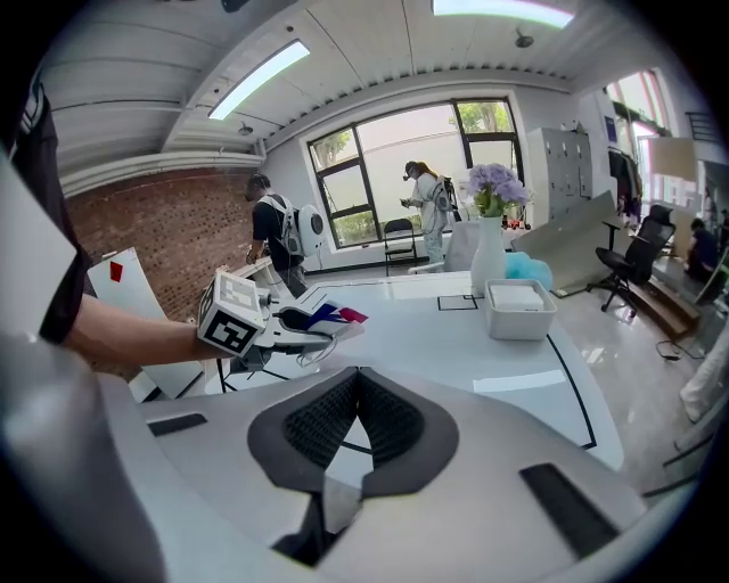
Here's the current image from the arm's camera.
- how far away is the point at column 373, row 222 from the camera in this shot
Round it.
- Approximately 311 cm
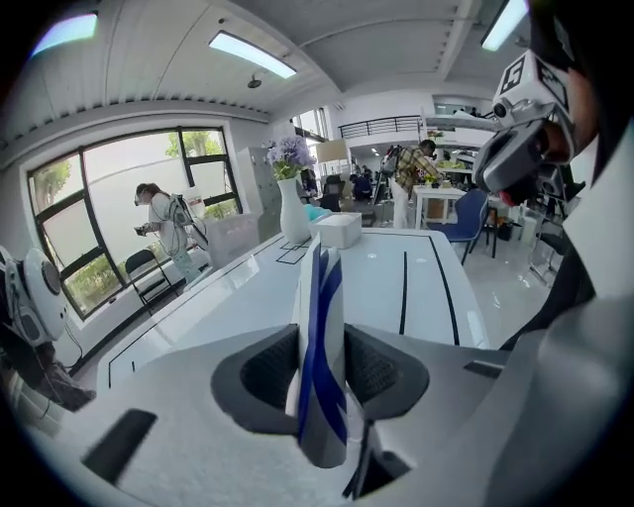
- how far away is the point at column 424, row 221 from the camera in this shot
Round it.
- Approximately 227 cm
